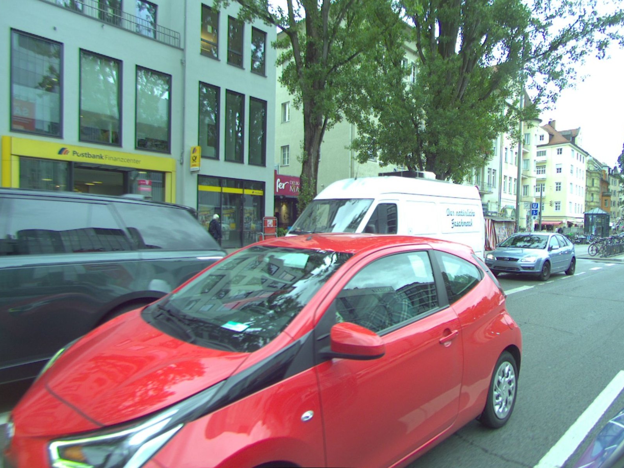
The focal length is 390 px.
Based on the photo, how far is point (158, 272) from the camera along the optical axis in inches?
145

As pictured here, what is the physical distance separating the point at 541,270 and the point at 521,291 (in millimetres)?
2861

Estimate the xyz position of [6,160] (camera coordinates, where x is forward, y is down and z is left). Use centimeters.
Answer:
(1345, -248, 1069)

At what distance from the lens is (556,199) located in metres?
76.4

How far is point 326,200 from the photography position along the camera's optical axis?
7.54 metres

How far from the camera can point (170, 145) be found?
17.6 meters

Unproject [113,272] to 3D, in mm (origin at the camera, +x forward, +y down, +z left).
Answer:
(3424, 323, 1758)

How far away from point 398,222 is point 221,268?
457 cm

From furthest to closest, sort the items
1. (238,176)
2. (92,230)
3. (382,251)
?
(238,176)
(382,251)
(92,230)

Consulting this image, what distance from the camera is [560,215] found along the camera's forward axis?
75.6 m

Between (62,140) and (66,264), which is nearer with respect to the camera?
(66,264)

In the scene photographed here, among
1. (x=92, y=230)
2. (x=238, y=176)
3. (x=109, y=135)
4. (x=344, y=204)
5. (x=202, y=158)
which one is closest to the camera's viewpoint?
(x=92, y=230)

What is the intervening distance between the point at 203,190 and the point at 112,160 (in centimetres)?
533

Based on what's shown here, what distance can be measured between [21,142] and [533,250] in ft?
58.0

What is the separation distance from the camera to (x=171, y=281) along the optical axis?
148 inches

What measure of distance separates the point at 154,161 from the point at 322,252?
16490 millimetres

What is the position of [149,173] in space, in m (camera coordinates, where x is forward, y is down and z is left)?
(19.00, -2.86, 8.03)

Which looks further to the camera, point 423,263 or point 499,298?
point 499,298

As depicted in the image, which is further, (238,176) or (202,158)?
(238,176)

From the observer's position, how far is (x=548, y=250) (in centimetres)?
1203

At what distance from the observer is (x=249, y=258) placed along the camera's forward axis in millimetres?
2950

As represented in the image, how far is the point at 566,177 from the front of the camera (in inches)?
2947

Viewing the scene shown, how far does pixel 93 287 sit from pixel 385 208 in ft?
16.8
